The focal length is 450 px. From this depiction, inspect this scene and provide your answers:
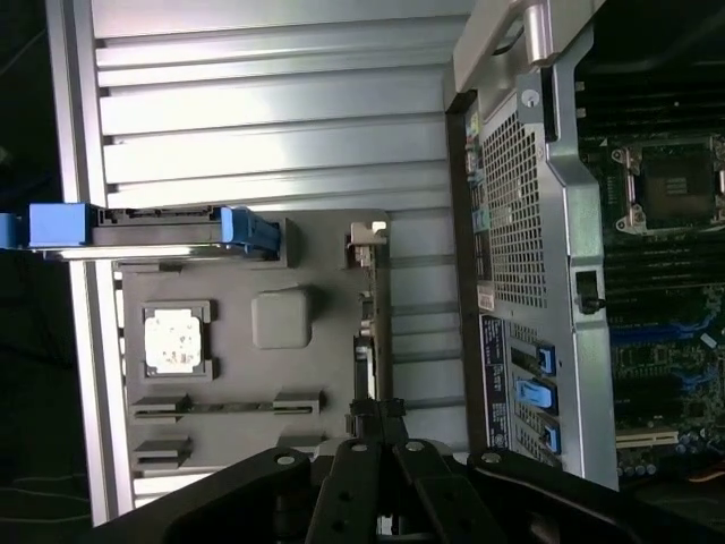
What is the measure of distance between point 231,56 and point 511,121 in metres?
0.241

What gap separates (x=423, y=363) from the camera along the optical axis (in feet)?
1.223

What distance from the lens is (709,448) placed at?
0.357 metres

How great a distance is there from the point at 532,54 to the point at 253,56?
0.796 feet

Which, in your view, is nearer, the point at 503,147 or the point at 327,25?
the point at 503,147

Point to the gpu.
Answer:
(365, 329)

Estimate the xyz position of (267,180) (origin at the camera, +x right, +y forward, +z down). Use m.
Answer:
(-0.077, 0.369, -0.080)

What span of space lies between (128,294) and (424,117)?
28.2 centimetres

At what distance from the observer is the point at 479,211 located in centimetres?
33.5

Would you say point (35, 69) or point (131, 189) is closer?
point (131, 189)

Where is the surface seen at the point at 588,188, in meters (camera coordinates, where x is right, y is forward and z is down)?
(0.104, 0.202, -0.041)

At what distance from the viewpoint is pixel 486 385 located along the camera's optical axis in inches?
14.09

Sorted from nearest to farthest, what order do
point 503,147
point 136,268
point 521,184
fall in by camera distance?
point 521,184
point 503,147
point 136,268

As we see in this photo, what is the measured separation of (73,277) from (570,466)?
0.385m

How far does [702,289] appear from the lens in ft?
1.167

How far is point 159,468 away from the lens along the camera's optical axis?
34.4cm

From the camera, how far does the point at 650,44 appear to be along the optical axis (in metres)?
0.316

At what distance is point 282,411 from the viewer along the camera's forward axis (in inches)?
13.42
